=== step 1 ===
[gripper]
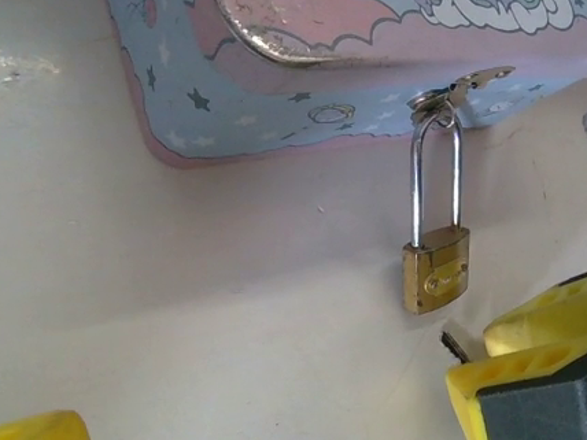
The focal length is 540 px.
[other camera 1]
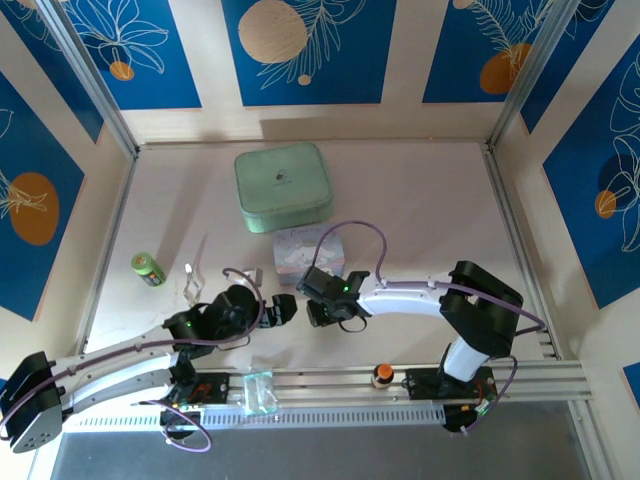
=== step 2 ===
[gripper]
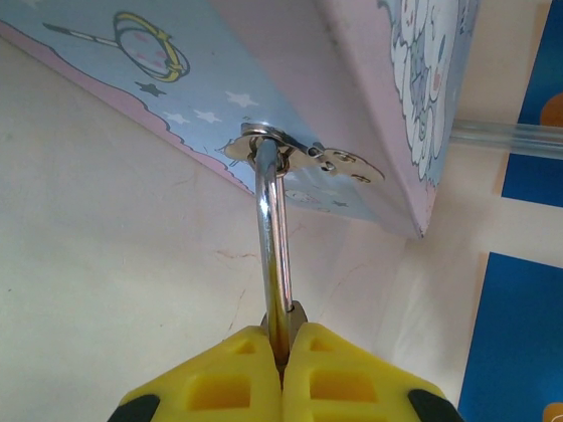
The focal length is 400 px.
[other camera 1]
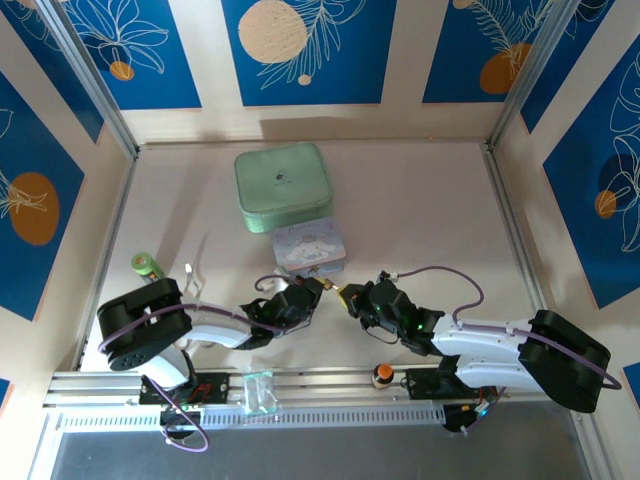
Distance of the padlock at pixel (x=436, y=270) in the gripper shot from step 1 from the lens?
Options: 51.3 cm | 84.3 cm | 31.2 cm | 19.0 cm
19.0 cm
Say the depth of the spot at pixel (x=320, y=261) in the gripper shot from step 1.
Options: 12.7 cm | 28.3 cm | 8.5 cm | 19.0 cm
19.0 cm
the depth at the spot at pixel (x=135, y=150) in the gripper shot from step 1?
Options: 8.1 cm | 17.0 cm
17.0 cm
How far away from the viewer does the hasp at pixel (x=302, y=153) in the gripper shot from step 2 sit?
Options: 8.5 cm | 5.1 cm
8.5 cm
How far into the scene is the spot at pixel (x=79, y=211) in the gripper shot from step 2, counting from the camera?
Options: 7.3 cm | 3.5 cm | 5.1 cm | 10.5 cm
10.5 cm
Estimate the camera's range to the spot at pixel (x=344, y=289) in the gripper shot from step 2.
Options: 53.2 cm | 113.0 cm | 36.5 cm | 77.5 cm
36.5 cm
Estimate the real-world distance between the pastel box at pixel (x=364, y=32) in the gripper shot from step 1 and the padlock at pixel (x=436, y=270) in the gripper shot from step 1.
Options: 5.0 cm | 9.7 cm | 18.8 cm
9.7 cm
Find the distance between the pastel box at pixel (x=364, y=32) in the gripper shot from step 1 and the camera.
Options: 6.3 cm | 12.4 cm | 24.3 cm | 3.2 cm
12.4 cm
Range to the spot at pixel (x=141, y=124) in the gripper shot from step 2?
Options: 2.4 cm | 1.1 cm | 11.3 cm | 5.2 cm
11.3 cm
